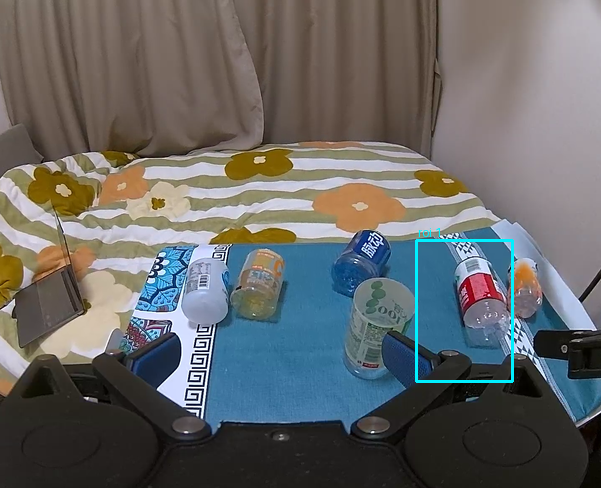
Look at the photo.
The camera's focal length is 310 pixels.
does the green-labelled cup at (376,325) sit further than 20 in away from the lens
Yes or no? No.
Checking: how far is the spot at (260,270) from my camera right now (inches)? 15.4 in.
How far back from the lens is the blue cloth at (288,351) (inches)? 14.3 in.
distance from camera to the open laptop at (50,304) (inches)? 24.3 in.
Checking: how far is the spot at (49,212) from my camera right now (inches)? 33.8 in.
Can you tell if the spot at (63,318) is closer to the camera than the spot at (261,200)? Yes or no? Yes.
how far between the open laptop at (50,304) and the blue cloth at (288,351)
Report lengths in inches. 27.1 in.
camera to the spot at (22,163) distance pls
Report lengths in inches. 41.8 in.
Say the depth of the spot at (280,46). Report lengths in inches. 47.4 in.
